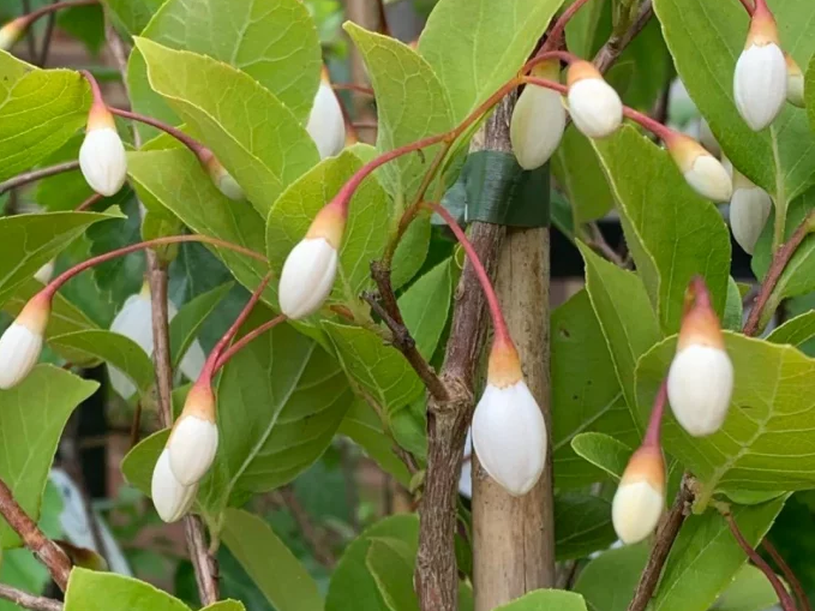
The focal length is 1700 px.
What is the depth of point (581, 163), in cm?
32.0
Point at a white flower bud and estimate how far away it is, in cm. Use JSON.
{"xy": [509, 426], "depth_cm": 23.9}
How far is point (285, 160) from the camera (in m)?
0.247
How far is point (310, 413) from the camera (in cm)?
29.7
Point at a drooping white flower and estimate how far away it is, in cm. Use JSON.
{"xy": [700, 369], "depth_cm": 21.1}
